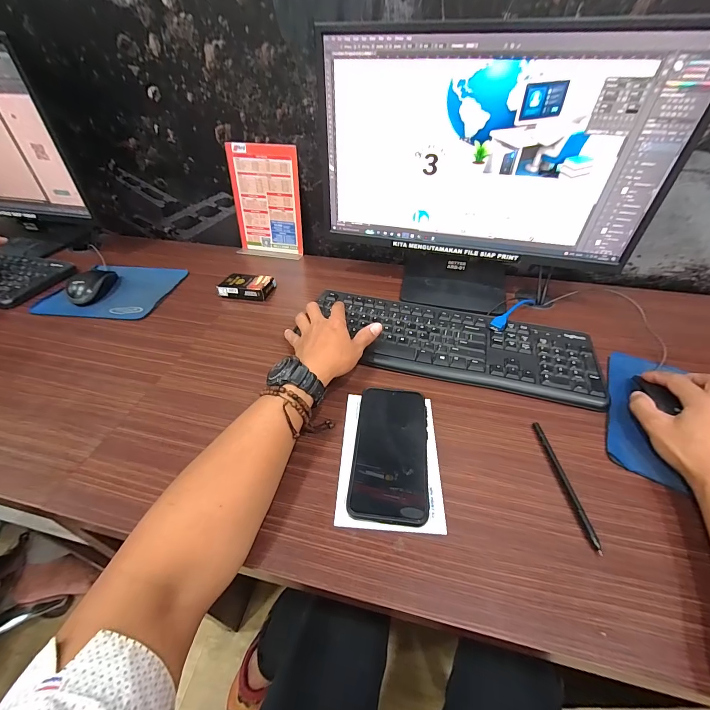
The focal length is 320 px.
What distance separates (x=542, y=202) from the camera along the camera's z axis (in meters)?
0.495

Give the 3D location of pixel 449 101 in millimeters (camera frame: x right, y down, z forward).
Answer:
(131, -351, 447)

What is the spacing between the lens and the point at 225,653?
810 millimetres

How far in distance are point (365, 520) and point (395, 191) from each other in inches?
19.37

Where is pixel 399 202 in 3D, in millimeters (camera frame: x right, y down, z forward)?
(75, -258, 549)

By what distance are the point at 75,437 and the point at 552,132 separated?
0.722 m

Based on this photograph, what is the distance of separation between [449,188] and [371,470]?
1.457 ft

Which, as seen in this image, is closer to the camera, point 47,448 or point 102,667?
point 102,667

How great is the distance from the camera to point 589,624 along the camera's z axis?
0.259 m

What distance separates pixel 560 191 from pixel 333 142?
1.162 feet

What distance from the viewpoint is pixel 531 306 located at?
1.900ft

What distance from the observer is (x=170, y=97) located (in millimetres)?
624

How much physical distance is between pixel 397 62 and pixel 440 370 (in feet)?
1.383

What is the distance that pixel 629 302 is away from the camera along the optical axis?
534mm

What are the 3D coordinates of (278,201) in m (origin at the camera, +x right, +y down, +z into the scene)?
(-0.163, -0.327, 0.689)

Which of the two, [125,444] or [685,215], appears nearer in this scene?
[125,444]

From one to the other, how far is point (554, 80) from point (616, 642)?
0.592m

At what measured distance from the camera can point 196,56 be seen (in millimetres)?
572

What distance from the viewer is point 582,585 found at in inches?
10.87

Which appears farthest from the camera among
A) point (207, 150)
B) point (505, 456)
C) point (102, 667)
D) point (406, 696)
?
point (406, 696)

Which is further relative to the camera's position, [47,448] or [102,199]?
[102,199]

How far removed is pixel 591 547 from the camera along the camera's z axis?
0.976 ft

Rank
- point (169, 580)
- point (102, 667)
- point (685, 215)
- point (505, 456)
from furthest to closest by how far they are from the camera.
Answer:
point (685, 215), point (505, 456), point (169, 580), point (102, 667)
